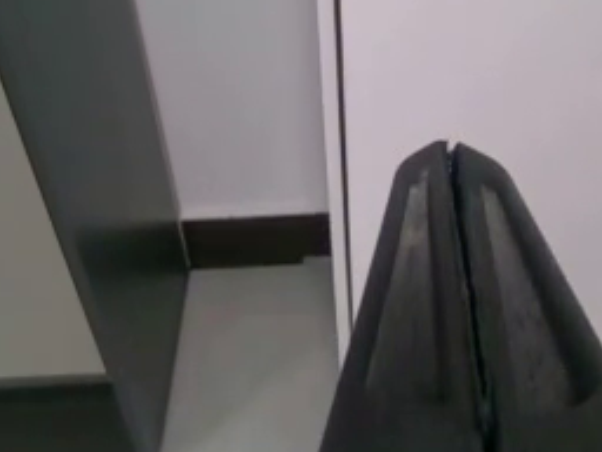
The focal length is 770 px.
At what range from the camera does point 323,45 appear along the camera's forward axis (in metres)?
0.423

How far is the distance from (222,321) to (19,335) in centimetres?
26.4

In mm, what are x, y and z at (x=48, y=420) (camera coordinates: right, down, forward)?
(-210, 163, 672)

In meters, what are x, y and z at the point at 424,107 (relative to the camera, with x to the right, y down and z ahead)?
(0.075, -0.072, 0.453)

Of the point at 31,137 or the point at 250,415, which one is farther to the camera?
the point at 250,415

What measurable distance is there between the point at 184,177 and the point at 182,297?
0.422ft

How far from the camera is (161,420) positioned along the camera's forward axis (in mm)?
725

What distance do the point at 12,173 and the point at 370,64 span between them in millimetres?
232

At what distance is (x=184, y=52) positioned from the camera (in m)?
0.723

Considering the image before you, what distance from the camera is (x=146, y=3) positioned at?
27.30 inches

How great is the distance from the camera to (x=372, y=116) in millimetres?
457

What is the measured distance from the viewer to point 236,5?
0.693 meters

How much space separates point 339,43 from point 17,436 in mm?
462

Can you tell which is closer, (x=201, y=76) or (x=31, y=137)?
(x=31, y=137)

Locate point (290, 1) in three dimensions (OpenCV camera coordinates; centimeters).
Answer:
(-0.8, -20.4, 68.9)

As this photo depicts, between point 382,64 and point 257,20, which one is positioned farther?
point 257,20

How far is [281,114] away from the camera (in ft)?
2.513

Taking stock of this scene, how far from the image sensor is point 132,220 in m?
0.673

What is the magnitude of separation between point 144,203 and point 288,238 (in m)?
0.199

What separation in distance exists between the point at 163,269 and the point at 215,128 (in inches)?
5.85

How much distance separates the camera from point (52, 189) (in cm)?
50.3
